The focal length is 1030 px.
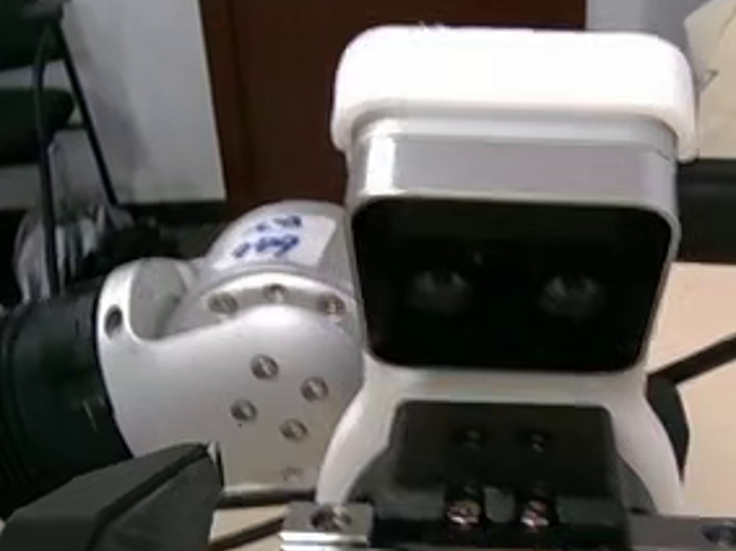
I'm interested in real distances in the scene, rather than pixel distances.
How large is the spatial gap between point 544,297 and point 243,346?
9.6cm

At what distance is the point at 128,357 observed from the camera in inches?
8.88

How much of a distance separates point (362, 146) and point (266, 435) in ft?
0.362

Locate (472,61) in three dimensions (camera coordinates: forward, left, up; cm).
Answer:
(13.4, -1.3, 2.7)

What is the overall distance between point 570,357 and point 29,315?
0.144 meters

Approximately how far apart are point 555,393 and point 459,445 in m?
0.020

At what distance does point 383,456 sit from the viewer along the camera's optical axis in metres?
0.155

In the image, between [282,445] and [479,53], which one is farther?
[282,445]

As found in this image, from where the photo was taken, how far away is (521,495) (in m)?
0.141

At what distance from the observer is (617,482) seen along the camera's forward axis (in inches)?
5.67

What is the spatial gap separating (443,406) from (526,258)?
3.3cm

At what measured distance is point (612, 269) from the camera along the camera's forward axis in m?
0.135

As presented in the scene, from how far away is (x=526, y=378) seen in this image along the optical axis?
0.158 meters

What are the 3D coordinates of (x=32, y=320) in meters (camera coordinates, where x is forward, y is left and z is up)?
(0.243, 0.077, -0.011)

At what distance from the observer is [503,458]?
0.483 feet

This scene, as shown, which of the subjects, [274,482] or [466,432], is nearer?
[466,432]

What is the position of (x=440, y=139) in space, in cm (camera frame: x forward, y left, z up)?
(13.1, -0.9, 1.7)

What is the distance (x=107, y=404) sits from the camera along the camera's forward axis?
23.0 cm

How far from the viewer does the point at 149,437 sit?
0.753 ft

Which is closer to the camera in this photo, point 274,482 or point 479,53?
point 479,53

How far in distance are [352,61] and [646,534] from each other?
0.247 feet
